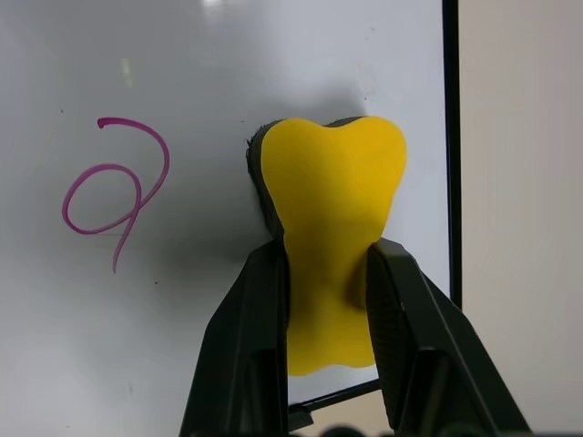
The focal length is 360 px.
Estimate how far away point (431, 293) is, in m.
0.071
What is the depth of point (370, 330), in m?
0.090
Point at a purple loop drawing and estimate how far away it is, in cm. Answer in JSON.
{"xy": [130, 218], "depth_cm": 9.9}
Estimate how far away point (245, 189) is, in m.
0.104
